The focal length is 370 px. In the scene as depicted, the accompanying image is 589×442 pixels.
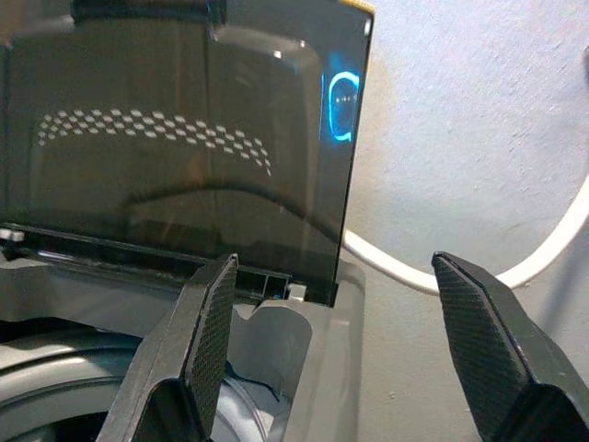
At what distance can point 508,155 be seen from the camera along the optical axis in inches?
16.55

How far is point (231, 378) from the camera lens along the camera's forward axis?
1.181 feet

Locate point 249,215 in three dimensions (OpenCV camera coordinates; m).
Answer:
(-0.040, -0.002, 0.334)

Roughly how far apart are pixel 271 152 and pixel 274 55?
7.5 centimetres

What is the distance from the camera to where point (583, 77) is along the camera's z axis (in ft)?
1.26

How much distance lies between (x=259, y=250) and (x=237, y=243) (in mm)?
22

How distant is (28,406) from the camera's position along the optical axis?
17.12 inches

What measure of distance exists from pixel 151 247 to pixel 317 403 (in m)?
0.25

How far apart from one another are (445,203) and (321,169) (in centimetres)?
21.9

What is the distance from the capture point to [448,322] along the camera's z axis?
10.2 cm

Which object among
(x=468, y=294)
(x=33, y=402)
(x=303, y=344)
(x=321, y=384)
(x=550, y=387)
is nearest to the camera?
(x=550, y=387)

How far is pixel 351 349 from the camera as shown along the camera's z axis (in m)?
0.26

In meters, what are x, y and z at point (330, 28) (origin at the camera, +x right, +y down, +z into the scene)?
(0.026, -0.139, 0.272)

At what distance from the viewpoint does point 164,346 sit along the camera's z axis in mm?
74

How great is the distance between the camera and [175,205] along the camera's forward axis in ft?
1.17

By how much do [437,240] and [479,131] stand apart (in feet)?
0.46

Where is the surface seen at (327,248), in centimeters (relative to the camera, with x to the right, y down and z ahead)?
(2.8, 2.6, 31.9)

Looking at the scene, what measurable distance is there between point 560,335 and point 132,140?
0.55 meters

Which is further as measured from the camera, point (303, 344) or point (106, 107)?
point (106, 107)

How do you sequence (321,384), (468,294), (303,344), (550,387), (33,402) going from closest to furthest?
(550,387), (468,294), (321,384), (303,344), (33,402)

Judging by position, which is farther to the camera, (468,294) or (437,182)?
(437,182)

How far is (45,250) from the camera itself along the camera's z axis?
398 millimetres

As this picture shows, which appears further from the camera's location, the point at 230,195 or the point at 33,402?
the point at 33,402
